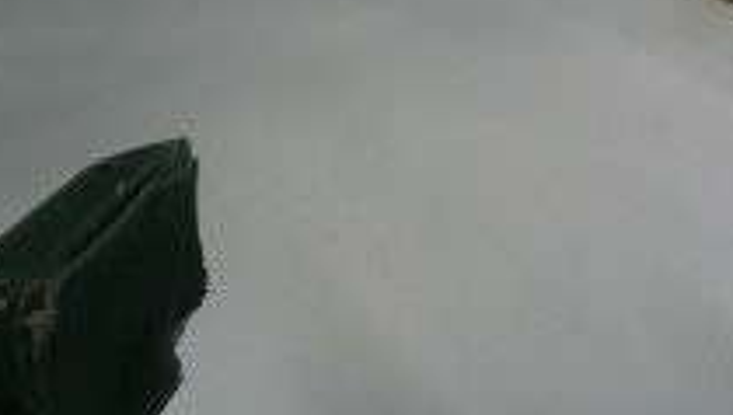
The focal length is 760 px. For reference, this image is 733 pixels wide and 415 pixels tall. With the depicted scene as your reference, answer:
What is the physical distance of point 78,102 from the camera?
29.5cm

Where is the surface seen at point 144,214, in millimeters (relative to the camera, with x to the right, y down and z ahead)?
(-22, 0, 80)

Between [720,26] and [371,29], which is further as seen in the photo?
[371,29]

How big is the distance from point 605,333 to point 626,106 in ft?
0.29

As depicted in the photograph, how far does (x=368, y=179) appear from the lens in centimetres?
23.6

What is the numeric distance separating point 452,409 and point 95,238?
0.395 ft

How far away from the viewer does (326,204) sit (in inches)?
9.13

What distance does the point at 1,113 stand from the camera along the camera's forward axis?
298 millimetres

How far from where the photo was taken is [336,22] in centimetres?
30.4

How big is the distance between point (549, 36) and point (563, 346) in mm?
134

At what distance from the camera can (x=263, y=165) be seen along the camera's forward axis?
0.25 metres

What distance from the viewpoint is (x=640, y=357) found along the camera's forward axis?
176mm

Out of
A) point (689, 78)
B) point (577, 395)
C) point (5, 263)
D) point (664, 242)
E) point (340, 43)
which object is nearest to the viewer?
point (5, 263)

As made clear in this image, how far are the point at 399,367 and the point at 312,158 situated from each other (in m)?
0.09

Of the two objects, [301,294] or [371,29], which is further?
[371,29]

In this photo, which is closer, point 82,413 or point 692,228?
point 82,413

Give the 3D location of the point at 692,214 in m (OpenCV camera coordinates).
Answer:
(0.090, 0.002, 0.203)

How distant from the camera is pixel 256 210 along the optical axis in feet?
0.77

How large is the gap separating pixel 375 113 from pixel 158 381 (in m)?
0.18

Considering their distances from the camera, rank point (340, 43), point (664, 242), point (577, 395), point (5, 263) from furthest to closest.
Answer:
point (340, 43)
point (664, 242)
point (577, 395)
point (5, 263)

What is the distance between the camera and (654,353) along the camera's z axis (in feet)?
0.58

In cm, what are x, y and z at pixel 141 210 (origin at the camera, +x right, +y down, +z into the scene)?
(-2.3, 0.0, 8.0)
